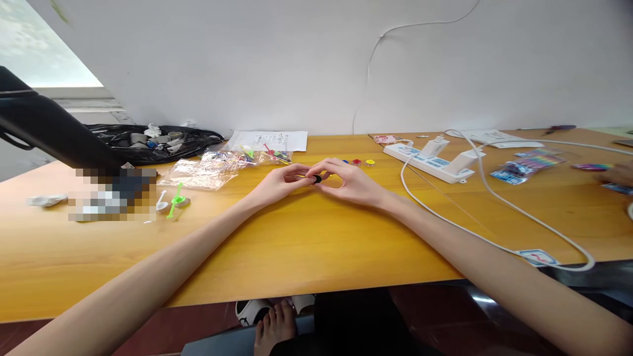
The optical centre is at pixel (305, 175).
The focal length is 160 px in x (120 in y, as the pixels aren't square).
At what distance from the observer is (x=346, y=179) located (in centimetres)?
25.6

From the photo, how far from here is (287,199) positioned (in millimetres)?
318

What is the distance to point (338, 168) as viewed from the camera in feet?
0.849

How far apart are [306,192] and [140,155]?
0.478m

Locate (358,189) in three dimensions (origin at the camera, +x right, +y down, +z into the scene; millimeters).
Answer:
(87, 30, 258)

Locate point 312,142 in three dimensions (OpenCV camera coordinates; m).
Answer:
(0.027, -0.171, 0.590)

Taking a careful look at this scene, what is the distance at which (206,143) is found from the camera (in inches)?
18.88

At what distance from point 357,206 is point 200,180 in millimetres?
362

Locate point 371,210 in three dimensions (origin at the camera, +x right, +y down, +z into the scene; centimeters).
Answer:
(12.2, 8.4, 28.8)

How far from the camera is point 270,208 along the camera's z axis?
298 mm

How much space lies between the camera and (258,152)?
456 mm

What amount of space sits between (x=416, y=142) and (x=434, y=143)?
25.0 cm

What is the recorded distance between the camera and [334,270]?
20.7cm

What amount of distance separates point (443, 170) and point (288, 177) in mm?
372

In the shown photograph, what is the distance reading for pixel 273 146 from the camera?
51.7cm

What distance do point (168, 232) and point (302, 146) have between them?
41.9 cm

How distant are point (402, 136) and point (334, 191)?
1.852ft

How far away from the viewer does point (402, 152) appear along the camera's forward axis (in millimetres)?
453
